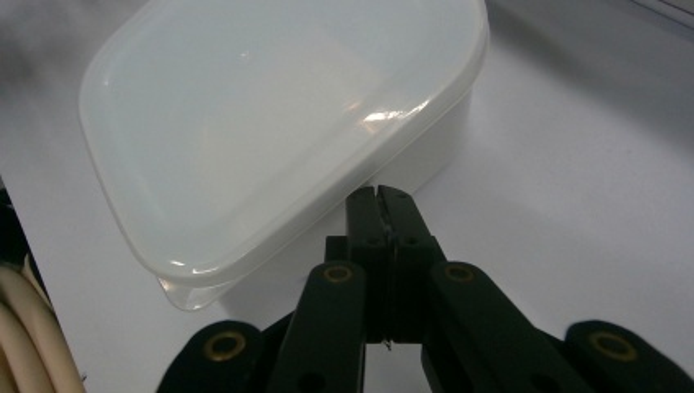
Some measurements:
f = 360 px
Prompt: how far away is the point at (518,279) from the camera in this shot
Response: 5.3 in

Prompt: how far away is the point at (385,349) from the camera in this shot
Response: 5.5 in

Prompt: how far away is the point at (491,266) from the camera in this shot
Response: 5.4 in

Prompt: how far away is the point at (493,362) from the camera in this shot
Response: 1.9 in

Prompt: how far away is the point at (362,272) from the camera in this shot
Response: 2.9 in

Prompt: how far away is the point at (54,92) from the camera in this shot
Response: 9.5 in

